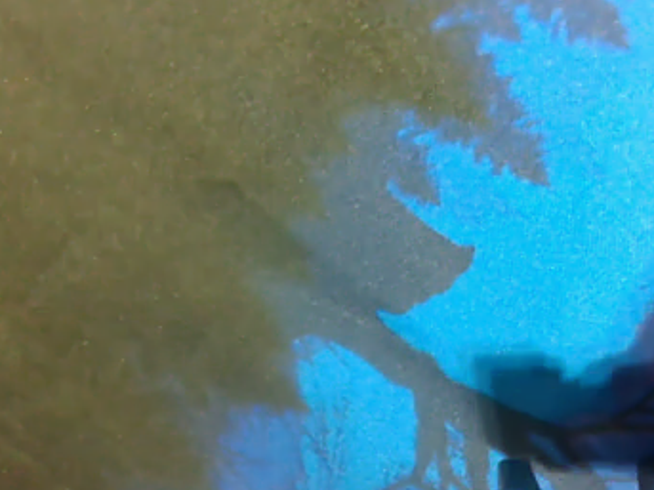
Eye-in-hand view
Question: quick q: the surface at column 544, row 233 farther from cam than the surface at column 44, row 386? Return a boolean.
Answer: false

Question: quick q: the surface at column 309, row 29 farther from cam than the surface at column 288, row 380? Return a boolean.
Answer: false

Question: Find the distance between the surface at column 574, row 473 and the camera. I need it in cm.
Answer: 24.7

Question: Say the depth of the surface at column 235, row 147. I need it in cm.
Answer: 25.2

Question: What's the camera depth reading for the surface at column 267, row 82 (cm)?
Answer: 24.3

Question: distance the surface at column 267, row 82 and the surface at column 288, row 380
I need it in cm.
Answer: 9.1

